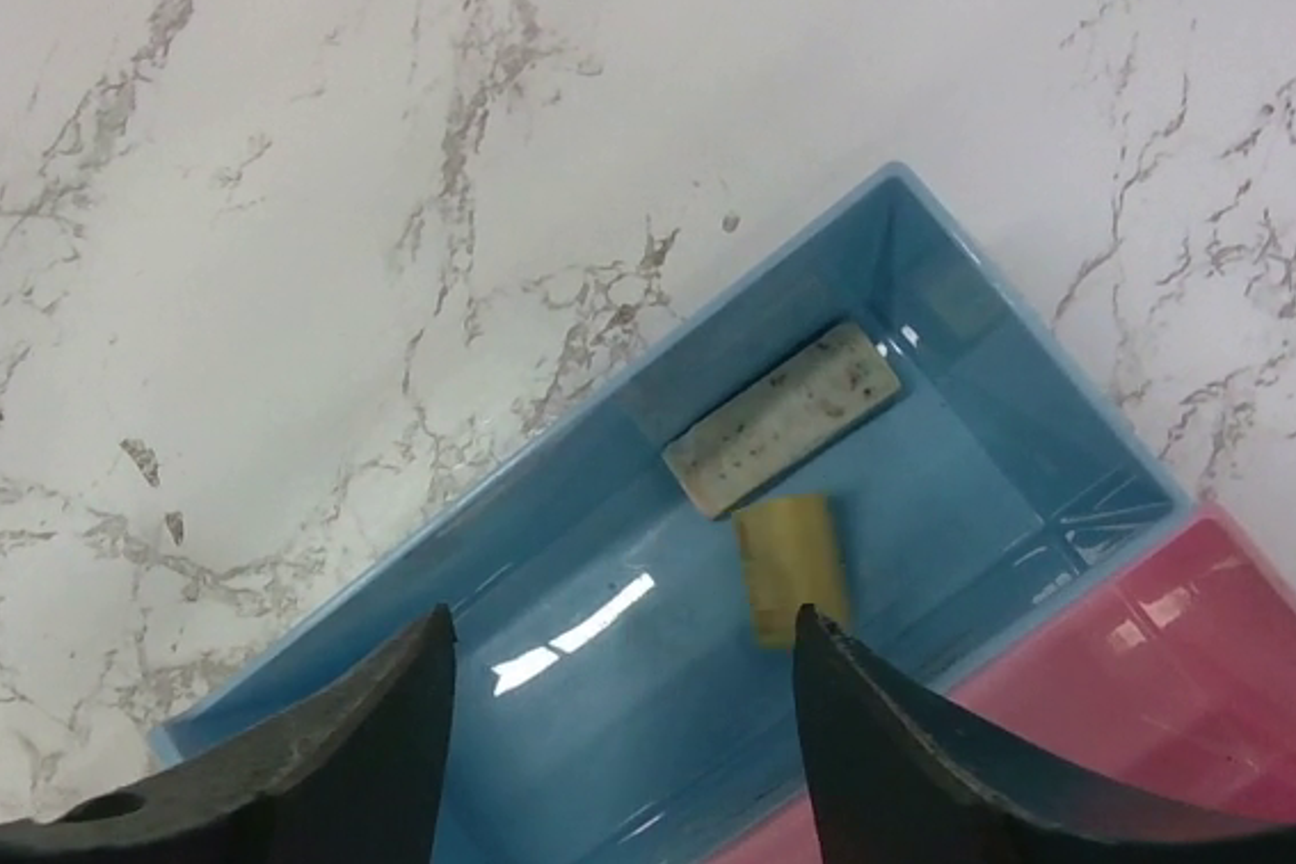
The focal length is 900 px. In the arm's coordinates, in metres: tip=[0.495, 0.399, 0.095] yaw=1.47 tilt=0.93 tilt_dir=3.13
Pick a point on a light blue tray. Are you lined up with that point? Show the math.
Light blue tray: pixel (622, 730)
Where the gripper would land if it went straight down: (660, 615)
Gap right in the picture ≈ -0.009 m
Gap up in the picture ≈ -0.028 m
Picture right, in the arm's axes = (cos(yaw), sin(yaw)) = (cos(1.47), sin(1.47)) = (0.101, 0.995)
Picture up, in the arm's axes = (-sin(yaw), cos(yaw)) = (-0.995, 0.101)
Move = gap right × picture right + gap up × picture up = -0.009 × (0.101, 0.995) + (-0.028) × (-0.995, 0.101) = (0.027, -0.012) m
Target = tip + move = (0.495, 0.399) + (0.027, -0.012) = (0.522, 0.387) m
Length of the move = √(0.027² + (-0.012)²) = 0.030 m
Lined up (within 0.02 m)? 0.030 ≥ 0.02, so no
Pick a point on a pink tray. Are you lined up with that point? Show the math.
Pink tray: pixel (1185, 682)
Where the gripper would land if it went straight down: (660, 615)
Gap right in the picture ≈ 0.120 m
Gap up in the picture ≈ -0.015 m
Picture right, in the arm's axes = (cos(yaw), sin(yaw)) = (cos(1.47), sin(1.47)) = (0.101, 0.995)
Picture up, in the arm's axes = (-sin(yaw), cos(yaw)) = (-0.995, 0.101)
Move = gap right × picture right + gap up × picture up = 0.120 × (0.101, 0.995) + (-0.015) × (-0.995, 0.101) = (0.027, 0.118) m
Target = tip + move = (0.495, 0.399) + (0.027, 0.118) = (0.522, 0.517) m
Length of the move = √(0.027² + 0.118²) = 0.121 m
Lined up (within 0.02 m)? 0.121 ≥ 0.02, so no
